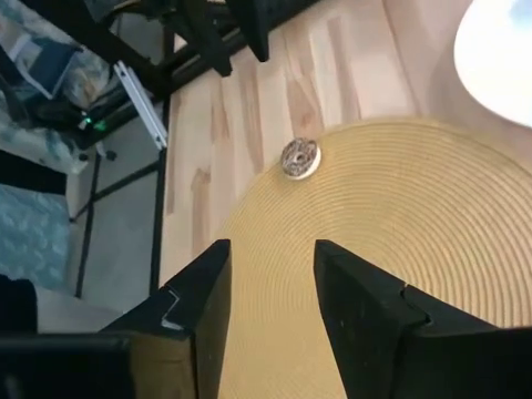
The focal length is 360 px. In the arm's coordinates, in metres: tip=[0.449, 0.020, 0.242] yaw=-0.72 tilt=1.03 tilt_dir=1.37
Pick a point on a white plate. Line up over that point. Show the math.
White plate: at (529, 42)
Where the gripper would land: (462, 333)
Error right in the image: about 0.114 m
Error up in the image: about 0.231 m
Image right, in the arm's axes = (cos(yaw), sin(yaw)) = (cos(-0.72), sin(-0.72)) = (0.752, -0.659)
Image up, in the arm's axes = (-sin(yaw), cos(yaw)) = (0.659, 0.752)
Move = error right * image right + error up * image up = 0.114 * (0.752, -0.659) + 0.231 * (0.659, 0.752) = (0.238, 0.099) m
Goal = tip + move = (0.449, 0.020) + (0.238, 0.099) = (0.687, 0.119) m
Distance to move = sqrt(0.238^2 + 0.099^2) = 0.258 m
Lined up before moving (within 0.02 m)? 0.258 >= 0.02, so no
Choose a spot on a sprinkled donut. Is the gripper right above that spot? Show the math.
Sprinkled donut: at (299, 154)
Where the gripper would land: (462, 333)
Error right in the image: about -0.110 m
Error up in the image: about 0.196 m
Image right, in the arm's axes = (cos(yaw), sin(yaw)) = (cos(-0.72), sin(-0.72)) = (0.752, -0.659)
Image up, in the arm's axes = (-sin(yaw), cos(yaw)) = (0.659, 0.752)
Move = error right * image right + error up * image up = -0.110 * (0.752, -0.659) + 0.196 * (0.659, 0.752) = (0.046, 0.220) m
Goal = tip + move = (0.449, 0.020) + (0.046, 0.220) = (0.495, 0.240) m
Distance to move = sqrt(0.046^2 + 0.220^2) = 0.225 m
Lined up (within 0.02 m)? 0.225 >= 0.02, so no
